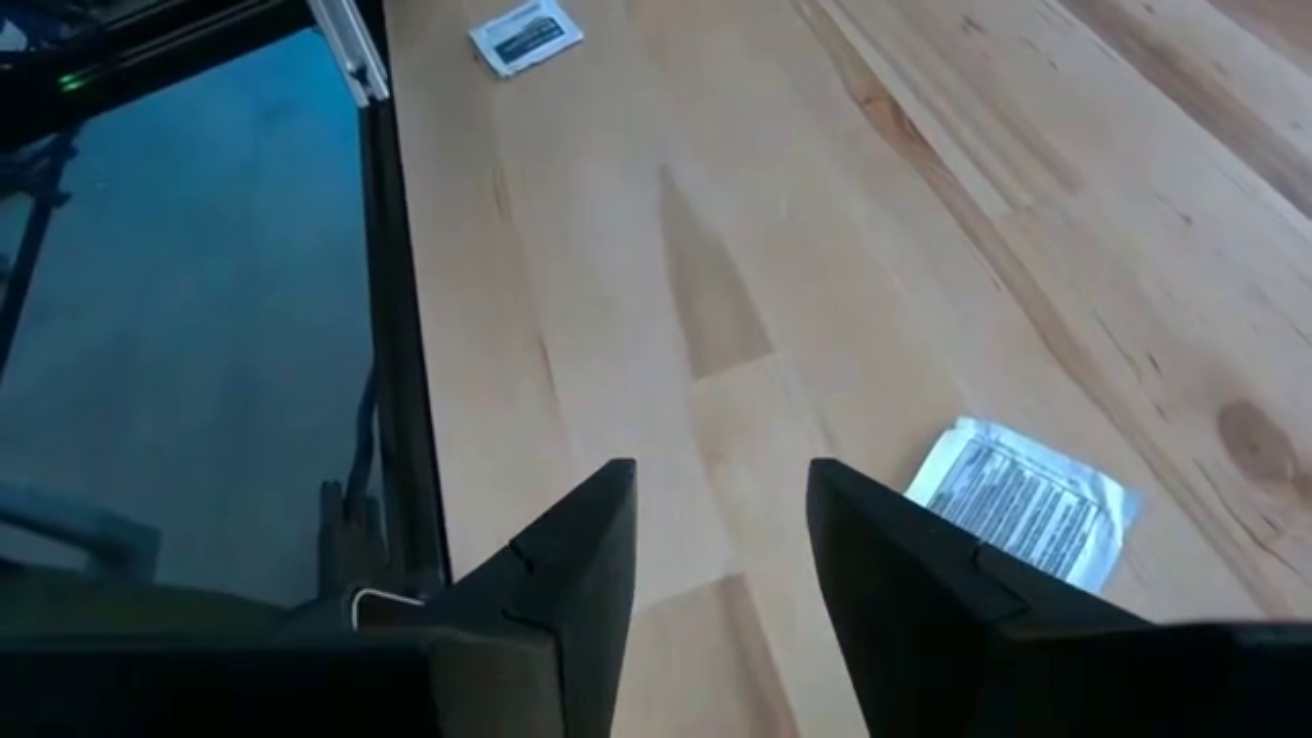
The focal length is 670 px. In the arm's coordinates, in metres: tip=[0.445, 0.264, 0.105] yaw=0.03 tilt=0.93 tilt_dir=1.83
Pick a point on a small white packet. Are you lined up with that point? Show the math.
Small white packet: pixel (1046, 509)
Spot straight below the gripper: (806, 607)
Gap right in the image ≈ 0.073 m
Gap up in the image ≈ 0.024 m
Image right, in the arm's axes = (cos(yaw), sin(yaw)) = (cos(0.03), sin(0.03)) = (1.000, 0.030)
Image up, in the arm's axes = (-sin(yaw), cos(yaw)) = (-0.030, 1.000)
Move = gap right × image right + gap up × image up = 0.073 × (1.000, 0.030) + 0.024 × (-0.030, 1.000) = (0.072, 0.026) m
New position = tip + move = (0.445, 0.264) + (0.072, 0.026) = (0.517, 0.290) m
Length of the move = √(0.072² + 0.026²) = 0.077 m
Lined up (within 0.02 m)? 0.077 ≥ 0.02, so no
